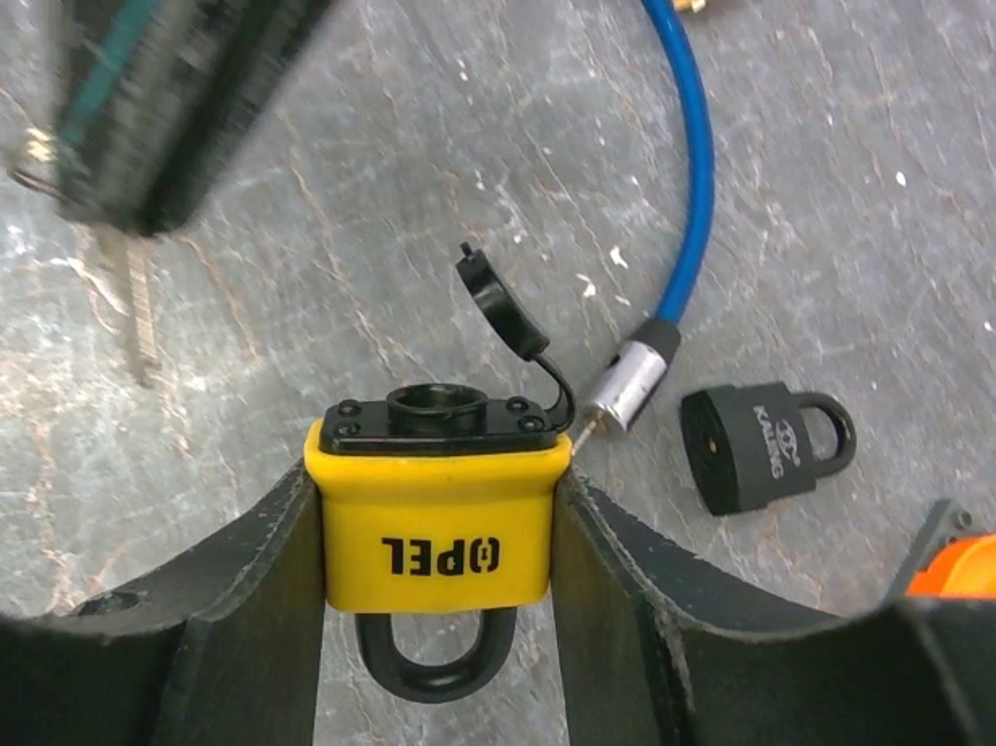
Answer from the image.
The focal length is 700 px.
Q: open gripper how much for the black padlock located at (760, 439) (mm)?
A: Probably around 51 mm.
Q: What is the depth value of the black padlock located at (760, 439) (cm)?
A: Approximately 30.6 cm.
